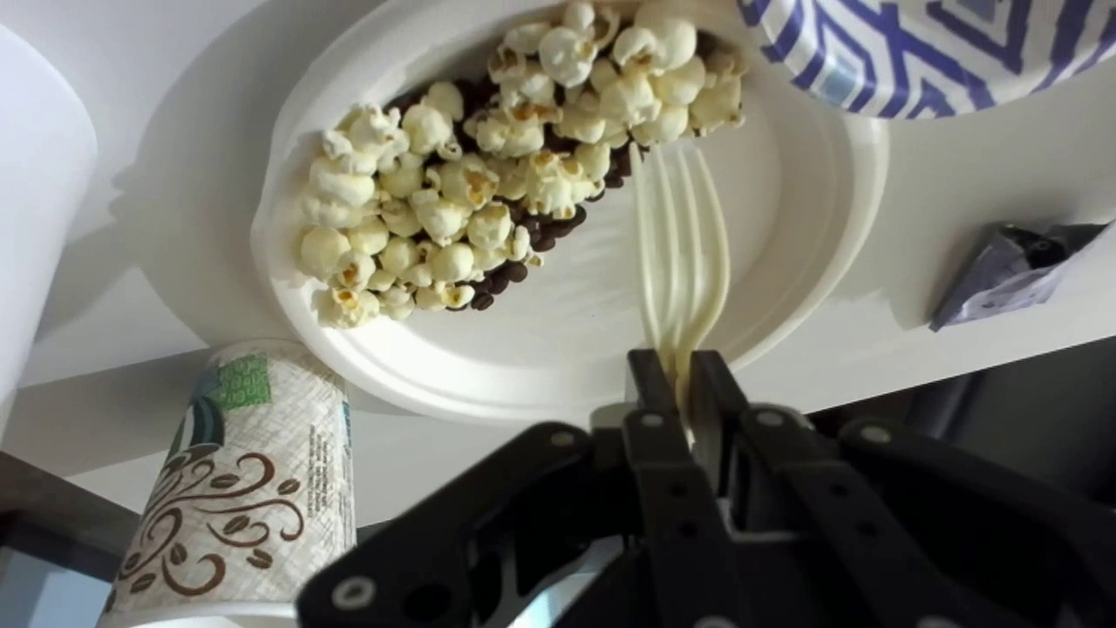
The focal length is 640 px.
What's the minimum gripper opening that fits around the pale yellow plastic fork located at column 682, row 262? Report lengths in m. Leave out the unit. 0.024
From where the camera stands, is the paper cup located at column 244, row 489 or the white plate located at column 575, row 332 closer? paper cup
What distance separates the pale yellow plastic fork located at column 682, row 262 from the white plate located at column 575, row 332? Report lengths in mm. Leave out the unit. 125
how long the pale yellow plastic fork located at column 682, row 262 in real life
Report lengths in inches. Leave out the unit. 2.5
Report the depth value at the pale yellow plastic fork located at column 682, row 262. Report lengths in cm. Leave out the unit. 17.5
